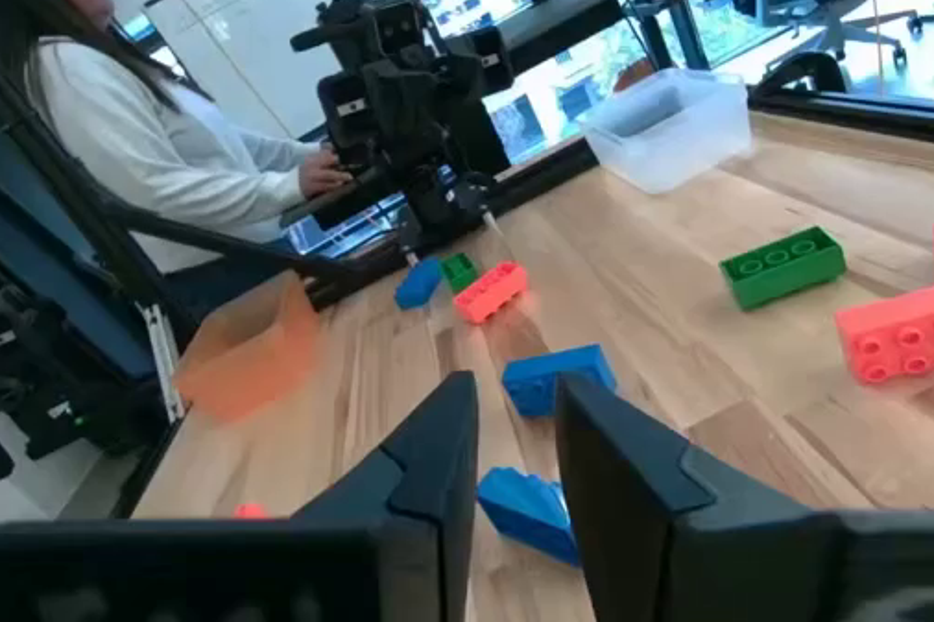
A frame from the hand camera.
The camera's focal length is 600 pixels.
Which is closer to the hand's fingertips, the red-orange block at pixel <925, 329> or the blue block at pixel <519, 501>? The blue block.
How much approach distance remains between the fingertips and the green block at pixel <798, 263>? No need to be exact. 10 in.
In this wrist-cam shot, is the green block at pixel <798, 263> right of the fingers? Return a boolean. True
